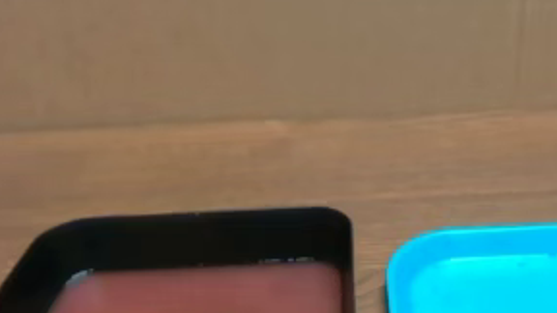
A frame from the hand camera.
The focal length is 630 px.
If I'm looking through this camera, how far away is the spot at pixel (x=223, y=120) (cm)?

The camera sees the spot at pixel (x=223, y=120) at a depth of 63.9 cm.

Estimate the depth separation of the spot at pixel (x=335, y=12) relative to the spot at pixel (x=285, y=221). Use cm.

From the viewpoint, the spot at pixel (x=335, y=12) is farther than the spot at pixel (x=285, y=221) by approximately 19.3 cm.

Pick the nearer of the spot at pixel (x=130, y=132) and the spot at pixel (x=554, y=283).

Comparing the spot at pixel (x=130, y=132) with the spot at pixel (x=554, y=283), the nearer to the camera is the spot at pixel (x=554, y=283).

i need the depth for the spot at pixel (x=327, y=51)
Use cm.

The spot at pixel (x=327, y=51) sits 60.2 cm from the camera.

